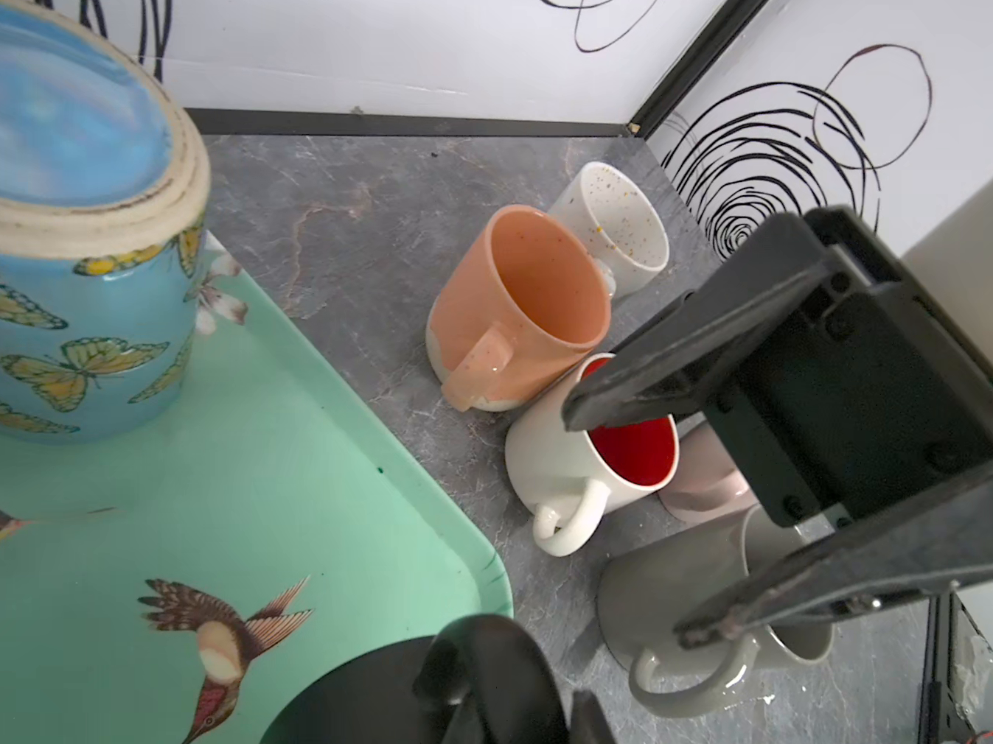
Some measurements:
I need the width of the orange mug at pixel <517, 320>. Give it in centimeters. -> 8.3
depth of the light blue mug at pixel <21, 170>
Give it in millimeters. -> 124
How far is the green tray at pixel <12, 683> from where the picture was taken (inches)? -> 6.5
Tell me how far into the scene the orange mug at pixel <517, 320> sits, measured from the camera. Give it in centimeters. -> 25.3
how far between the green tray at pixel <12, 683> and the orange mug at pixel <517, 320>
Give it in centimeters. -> 23.1
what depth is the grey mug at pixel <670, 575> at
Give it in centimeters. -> 28.4
